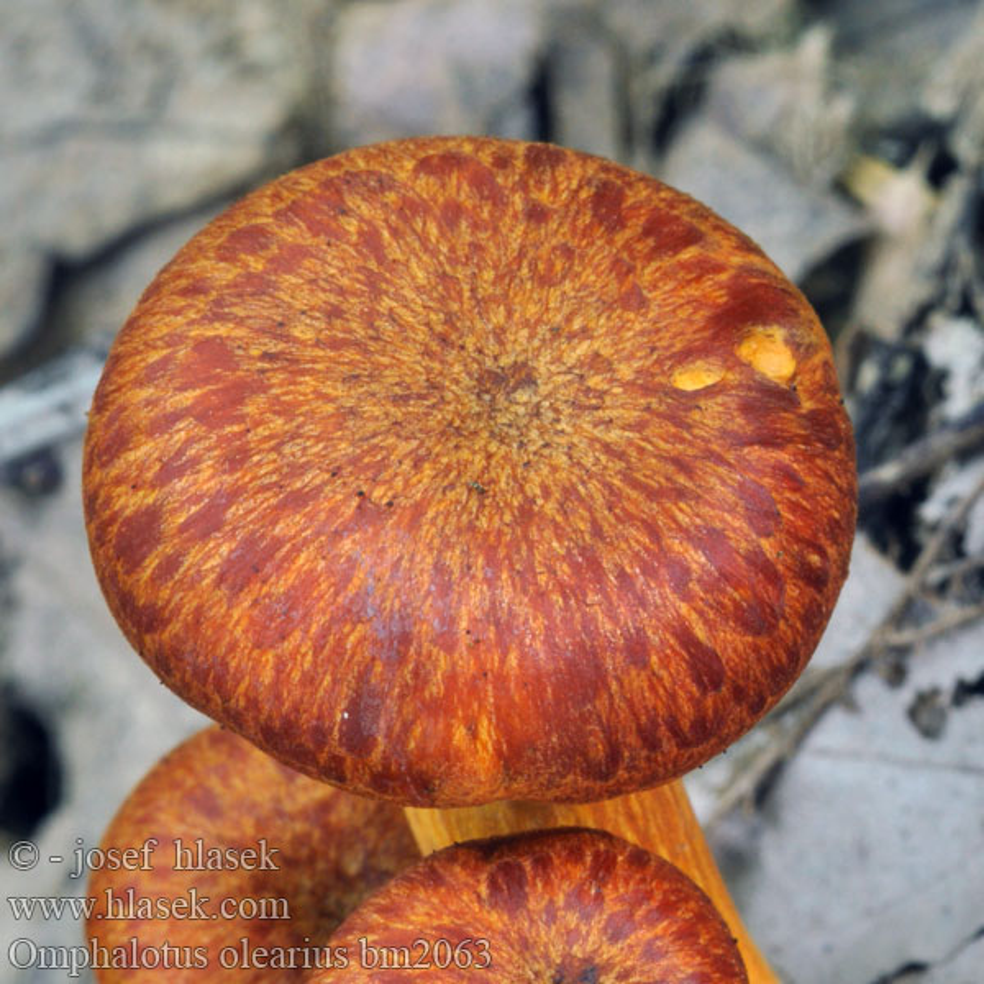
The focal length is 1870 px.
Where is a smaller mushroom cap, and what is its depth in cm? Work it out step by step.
Position in the image: (235, 868)
Edges: (87, 920), (402, 815)
Span in the image = sqrt((402 - 87)^2 + (920 - 815)^2) = 332 px
True span: about 3.6 cm
Depth = focal length * true span / span in the image = 1870 * 3.6 / 332 = 20.3 cm
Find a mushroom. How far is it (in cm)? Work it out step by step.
Position in the image: (478, 486)
Edges: (104, 374), (838, 591)
Span in the image = sqrt((838 - 104)^2 + (591 - 374)^2) = 765 px
True span: about 6.5 cm
Depth = focal length * true span / span in the image = 1870 * 6.5 / 765 = 15.9 cm
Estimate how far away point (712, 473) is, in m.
0.158
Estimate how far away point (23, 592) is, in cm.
28.5
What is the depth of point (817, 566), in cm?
16.1
